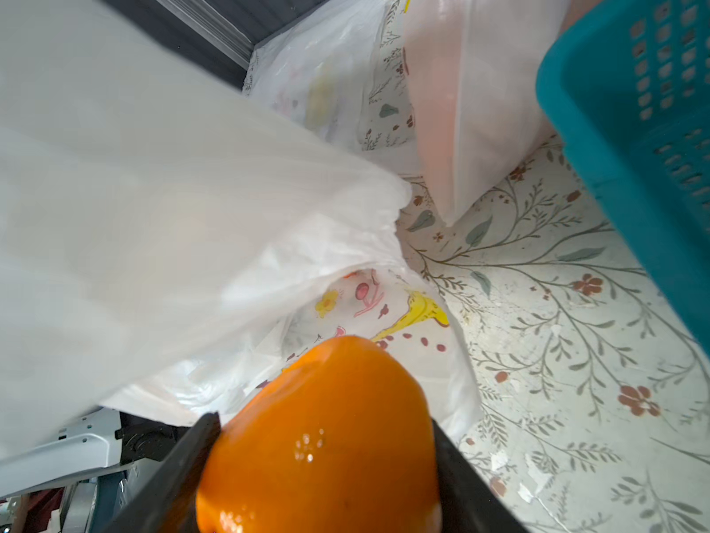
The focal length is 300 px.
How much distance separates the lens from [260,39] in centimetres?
71.7

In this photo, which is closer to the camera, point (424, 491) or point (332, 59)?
point (424, 491)

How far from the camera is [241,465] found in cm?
7.0

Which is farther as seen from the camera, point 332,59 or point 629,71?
point 332,59

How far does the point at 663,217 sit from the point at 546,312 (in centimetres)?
12.0

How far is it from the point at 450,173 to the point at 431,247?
0.285 feet

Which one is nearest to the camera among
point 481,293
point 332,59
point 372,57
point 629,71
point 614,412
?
point 629,71

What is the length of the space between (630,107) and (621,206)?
10.1 centimetres

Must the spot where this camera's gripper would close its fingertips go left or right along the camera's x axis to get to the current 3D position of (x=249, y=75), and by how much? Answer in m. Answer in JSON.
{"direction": "left", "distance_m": 0.249}

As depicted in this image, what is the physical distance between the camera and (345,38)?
0.46 meters

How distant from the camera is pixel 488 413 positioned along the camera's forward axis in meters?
0.27

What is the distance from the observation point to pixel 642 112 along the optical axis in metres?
0.22

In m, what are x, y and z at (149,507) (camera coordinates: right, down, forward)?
(-0.046, 0.050, 0.062)

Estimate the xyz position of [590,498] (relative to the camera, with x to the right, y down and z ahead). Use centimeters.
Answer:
(16.0, 14.9, 22.9)

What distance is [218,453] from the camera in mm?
76

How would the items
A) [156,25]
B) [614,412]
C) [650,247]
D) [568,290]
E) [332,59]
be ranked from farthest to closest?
[156,25] → [332,59] → [568,290] → [614,412] → [650,247]

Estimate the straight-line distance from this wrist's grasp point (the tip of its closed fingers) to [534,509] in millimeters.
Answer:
239

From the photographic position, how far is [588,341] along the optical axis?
244mm

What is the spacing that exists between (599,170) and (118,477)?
601 millimetres

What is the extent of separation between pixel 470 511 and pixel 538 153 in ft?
0.95

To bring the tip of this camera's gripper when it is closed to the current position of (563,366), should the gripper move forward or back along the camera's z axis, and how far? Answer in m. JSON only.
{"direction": "forward", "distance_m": 0.154}

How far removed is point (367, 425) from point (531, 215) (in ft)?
0.87

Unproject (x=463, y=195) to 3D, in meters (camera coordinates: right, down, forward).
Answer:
(0.094, -0.059, 0.277)

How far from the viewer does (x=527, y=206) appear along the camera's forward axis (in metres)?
0.28

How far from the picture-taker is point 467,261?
305 mm

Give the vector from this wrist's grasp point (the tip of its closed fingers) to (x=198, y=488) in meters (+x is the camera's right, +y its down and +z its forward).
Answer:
(-0.031, 0.005, -0.020)
